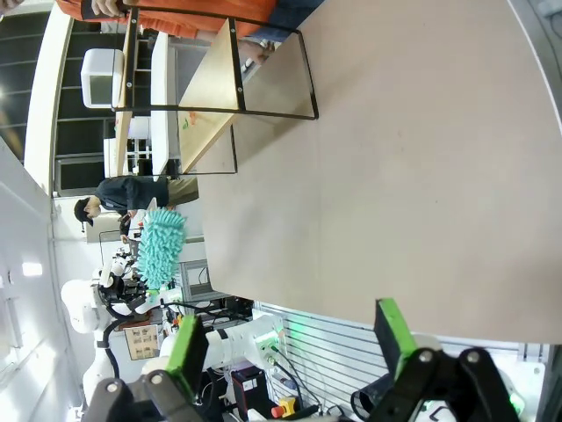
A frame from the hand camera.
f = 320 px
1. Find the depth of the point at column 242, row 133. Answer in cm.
85.6 cm
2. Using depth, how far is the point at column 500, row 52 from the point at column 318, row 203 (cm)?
41.2 cm
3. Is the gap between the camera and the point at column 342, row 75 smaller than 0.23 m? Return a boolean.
false
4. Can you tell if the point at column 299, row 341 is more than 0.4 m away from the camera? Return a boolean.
true
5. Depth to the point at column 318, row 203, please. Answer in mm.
597 mm
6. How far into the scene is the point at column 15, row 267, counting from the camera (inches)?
108.6 in
